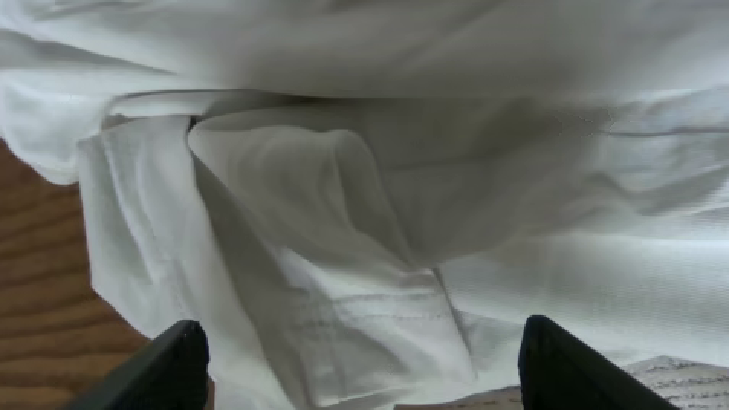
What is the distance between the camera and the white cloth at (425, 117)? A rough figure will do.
about 13 cm
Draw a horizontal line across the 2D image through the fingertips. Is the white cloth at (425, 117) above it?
yes
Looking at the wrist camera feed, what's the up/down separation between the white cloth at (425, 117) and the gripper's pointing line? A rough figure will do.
up 3 cm
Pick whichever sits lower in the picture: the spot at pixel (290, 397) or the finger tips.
the spot at pixel (290, 397)
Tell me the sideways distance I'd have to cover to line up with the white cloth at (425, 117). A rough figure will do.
right 2 cm
